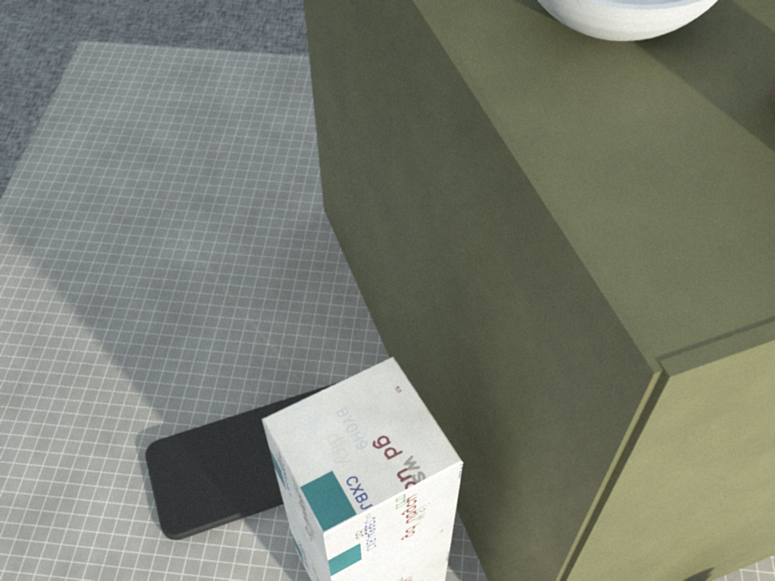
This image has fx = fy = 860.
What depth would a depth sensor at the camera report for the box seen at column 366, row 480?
~16.2 inches
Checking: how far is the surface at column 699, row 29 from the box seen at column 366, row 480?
~9.8 inches
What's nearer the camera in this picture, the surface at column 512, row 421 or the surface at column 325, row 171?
the surface at column 512, row 421
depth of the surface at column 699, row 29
~14.3 inches
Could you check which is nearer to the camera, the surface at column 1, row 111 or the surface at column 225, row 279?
the surface at column 225, row 279
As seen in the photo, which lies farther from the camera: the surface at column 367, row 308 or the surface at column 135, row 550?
the surface at column 367, row 308
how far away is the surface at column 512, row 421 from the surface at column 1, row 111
~72.1 inches
